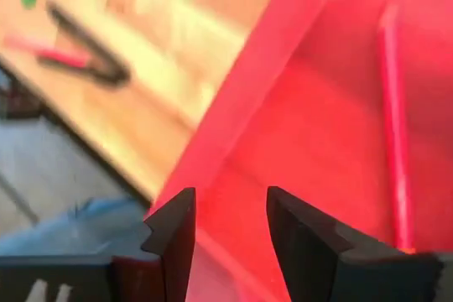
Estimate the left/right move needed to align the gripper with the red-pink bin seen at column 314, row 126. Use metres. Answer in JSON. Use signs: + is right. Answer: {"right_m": 0.069}
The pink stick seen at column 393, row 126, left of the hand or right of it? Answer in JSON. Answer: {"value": "right"}
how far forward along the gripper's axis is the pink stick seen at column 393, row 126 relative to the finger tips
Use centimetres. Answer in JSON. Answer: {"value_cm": 8.1}
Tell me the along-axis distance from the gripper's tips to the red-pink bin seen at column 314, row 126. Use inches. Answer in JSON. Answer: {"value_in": 4.1}
